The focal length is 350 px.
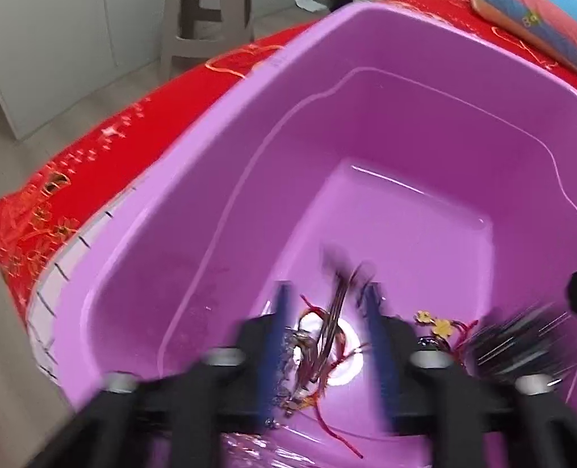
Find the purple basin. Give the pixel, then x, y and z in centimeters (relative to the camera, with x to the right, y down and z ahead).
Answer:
(269,109), at (-1.1, -6.8, 18.3)

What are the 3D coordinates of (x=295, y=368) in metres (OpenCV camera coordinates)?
(0.003, 0.108, 0.264)

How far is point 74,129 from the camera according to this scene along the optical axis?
1.128m

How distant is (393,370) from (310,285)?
231 millimetres

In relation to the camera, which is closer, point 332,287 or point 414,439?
point 414,439

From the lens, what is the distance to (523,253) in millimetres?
270

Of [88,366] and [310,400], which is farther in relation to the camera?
[310,400]

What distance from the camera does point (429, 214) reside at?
0.362m

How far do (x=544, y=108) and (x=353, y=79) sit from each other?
0.190 meters

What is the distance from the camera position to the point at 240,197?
0.193 m

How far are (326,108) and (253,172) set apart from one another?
0.382 ft

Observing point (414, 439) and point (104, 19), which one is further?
point (104, 19)

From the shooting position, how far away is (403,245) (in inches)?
13.33

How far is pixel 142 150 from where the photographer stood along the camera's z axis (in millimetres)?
388

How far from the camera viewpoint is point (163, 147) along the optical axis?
15.58 inches

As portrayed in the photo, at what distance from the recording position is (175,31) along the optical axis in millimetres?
1097

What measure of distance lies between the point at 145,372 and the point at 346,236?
9.69 inches

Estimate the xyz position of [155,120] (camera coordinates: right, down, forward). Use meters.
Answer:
(-0.179, -0.145, 0.420)
